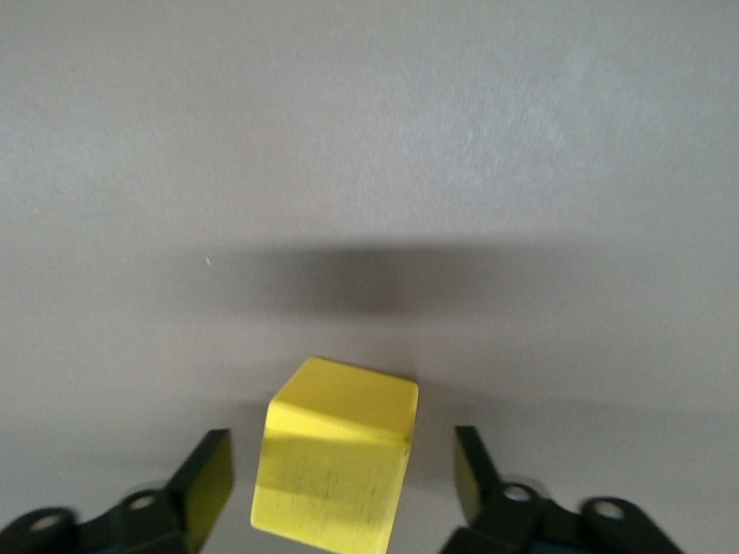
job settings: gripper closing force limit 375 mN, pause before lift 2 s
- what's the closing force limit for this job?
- 375 mN
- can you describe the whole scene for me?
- a yellow block sits on a plain grey surface, between two black gripper fingers at the bottom of the view. the fingers have yellowish inner pads and round screw heads or pins on them. a soft dark shadow stretches across the surface beyond the block.
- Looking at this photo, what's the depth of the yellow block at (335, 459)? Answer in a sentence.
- The distance between the camera and the yellow block at (335, 459) comes out to 15.2 centimeters.
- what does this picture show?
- a yellow block on a smooth grey surface with a black gripper finger on either side of it.
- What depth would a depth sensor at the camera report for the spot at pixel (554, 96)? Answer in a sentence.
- From the lens, the spot at pixel (554, 96) is about 16.3 centimeters away.
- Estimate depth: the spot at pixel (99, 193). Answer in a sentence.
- The z-distance from the camera to the spot at pixel (99, 193) is 19.9 centimeters.
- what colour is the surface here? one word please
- grey
